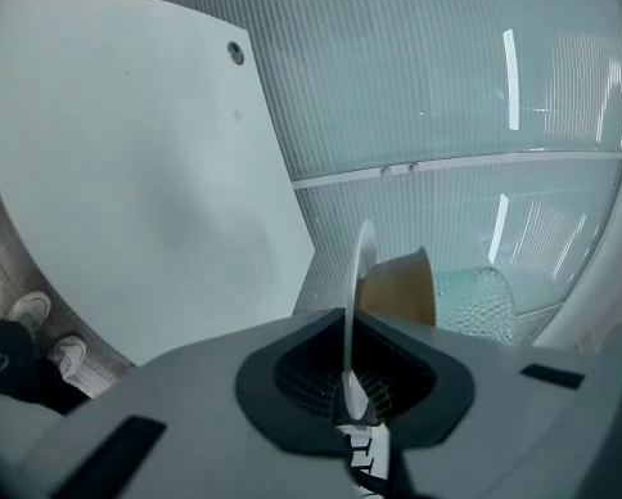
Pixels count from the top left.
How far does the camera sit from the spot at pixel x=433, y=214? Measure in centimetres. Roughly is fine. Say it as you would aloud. Sixty-two centimetres.
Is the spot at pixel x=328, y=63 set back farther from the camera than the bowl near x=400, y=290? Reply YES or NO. YES.
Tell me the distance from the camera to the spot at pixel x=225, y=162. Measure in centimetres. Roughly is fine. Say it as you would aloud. Thirty-seven centimetres.
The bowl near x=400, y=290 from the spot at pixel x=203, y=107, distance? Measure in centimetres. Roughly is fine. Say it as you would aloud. Forty-three centimetres.
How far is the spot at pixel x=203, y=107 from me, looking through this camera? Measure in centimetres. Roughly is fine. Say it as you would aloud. Thirty centimetres.
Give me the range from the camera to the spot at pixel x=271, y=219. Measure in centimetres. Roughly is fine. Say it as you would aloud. Fifty-three centimetres.
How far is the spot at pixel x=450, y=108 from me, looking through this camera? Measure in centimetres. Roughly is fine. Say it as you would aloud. Thirty-nine centimetres.
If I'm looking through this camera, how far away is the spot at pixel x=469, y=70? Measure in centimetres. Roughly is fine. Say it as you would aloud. Twenty-nine centimetres.
